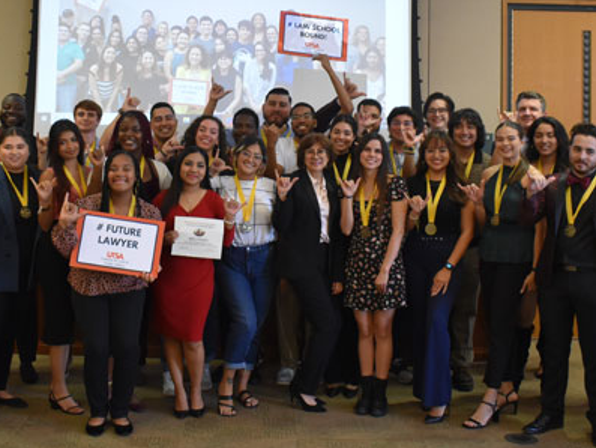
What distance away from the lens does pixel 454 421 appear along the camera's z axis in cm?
375

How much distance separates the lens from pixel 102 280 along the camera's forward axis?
10.9ft

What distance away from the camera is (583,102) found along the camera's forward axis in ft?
20.7

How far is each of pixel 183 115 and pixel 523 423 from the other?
3677 mm

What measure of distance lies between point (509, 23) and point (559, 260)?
3508 millimetres

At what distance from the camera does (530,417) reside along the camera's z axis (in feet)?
12.7

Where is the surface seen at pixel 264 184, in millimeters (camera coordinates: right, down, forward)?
(-178, -213, 3810)

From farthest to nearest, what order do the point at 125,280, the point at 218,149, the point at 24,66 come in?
1. the point at 24,66
2. the point at 218,149
3. the point at 125,280

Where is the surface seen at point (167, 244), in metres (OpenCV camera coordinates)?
(-0.66, 0.10, 3.56)

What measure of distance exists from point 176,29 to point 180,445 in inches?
152

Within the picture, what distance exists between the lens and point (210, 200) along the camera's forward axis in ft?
11.8

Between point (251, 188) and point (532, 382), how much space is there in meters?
2.28

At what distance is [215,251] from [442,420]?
1.47 meters

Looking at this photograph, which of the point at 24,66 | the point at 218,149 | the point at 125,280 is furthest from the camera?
the point at 24,66

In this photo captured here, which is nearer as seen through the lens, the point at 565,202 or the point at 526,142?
the point at 565,202

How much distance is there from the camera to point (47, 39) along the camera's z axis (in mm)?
5947

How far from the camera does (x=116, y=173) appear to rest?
3.37 metres

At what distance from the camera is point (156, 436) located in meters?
3.41

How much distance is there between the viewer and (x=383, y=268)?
3.69 meters

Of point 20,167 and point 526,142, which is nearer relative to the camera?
point 20,167

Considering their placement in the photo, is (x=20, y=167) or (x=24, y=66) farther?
(x=24, y=66)

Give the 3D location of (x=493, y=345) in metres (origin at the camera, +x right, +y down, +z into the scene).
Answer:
(0.99, 0.62, 3.68)

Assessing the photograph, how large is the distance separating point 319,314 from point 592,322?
1323mm
